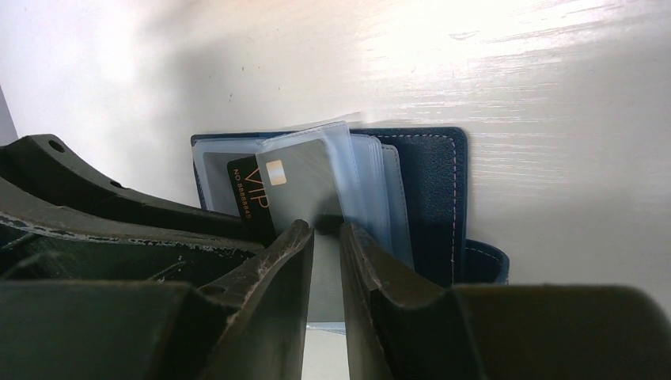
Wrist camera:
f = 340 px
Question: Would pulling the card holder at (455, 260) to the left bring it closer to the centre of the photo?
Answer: yes

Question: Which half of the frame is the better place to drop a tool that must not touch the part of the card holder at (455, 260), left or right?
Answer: left

